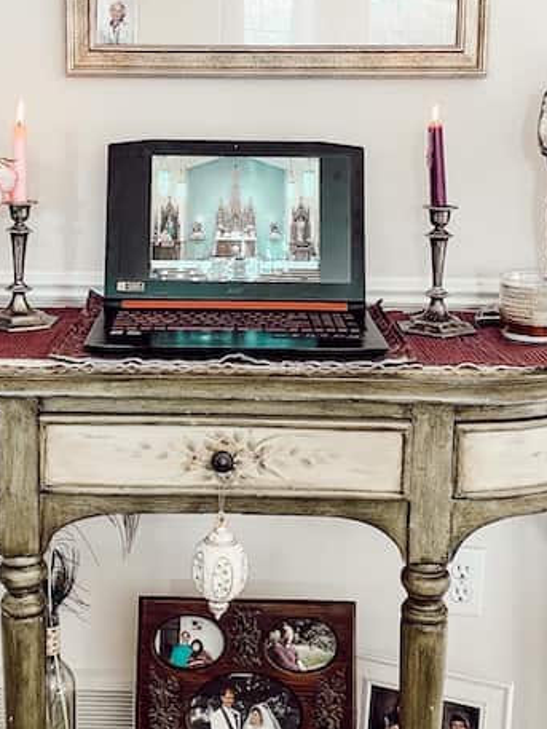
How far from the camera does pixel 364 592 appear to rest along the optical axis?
2013mm

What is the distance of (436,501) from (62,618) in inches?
30.5

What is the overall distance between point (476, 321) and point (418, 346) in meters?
0.18

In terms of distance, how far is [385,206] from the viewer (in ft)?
6.18

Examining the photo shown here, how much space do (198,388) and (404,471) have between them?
0.94 ft

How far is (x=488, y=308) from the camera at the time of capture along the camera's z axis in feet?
6.12

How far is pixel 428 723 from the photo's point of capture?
1627mm

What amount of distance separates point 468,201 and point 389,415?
513mm

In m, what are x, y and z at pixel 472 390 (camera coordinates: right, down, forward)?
(0.25, 0.03, 1.52)

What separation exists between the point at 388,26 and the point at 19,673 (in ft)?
3.60

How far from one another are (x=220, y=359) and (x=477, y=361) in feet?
1.13

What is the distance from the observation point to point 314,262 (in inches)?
68.5

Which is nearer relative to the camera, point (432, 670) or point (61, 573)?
point (432, 670)

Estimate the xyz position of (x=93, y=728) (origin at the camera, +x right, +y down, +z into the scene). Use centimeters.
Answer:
(-31, 62, 205)

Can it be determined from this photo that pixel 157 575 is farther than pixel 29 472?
Yes

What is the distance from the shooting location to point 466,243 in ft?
6.24

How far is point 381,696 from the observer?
196 cm

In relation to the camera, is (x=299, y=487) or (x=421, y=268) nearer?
(x=299, y=487)

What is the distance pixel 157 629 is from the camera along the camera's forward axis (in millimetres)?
1923

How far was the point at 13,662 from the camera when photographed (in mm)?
1590

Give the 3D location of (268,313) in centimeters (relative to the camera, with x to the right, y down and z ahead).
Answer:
(-1, -7, 169)
